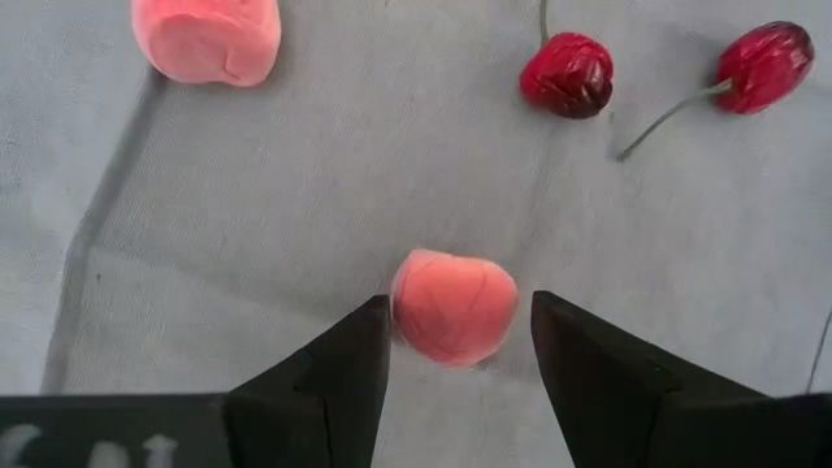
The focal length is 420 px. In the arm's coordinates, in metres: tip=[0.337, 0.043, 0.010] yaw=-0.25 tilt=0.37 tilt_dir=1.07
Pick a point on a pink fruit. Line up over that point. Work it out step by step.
Pink fruit: pixel (453, 306)
Going straight down, the gripper lands at: (459, 312)
Error right in the picture ≈ -0.003 m
Error up in the picture ≈ 0.002 m
Picture right, in the arm's axes = (cos(yaw), sin(yaw)) = (cos(-0.25), sin(-0.25)) = (0.969, -0.247)
Picture up, in the arm's axes = (-sin(yaw), cos(yaw)) = (0.247, 0.969)
Move = error right × picture right + error up × picture up = -0.003 × (0.969, -0.247) + 0.002 × (0.247, 0.969) = (-0.002, 0.003) m
Target = tip + move = (0.337, 0.043) + (-0.002, 0.003) = (0.335, 0.046) m
Length of the move = √((-0.002)² + 0.003²) = 0.004 m
Already lined up (within 0.02 m)? 0.004 < 0.02, so yes
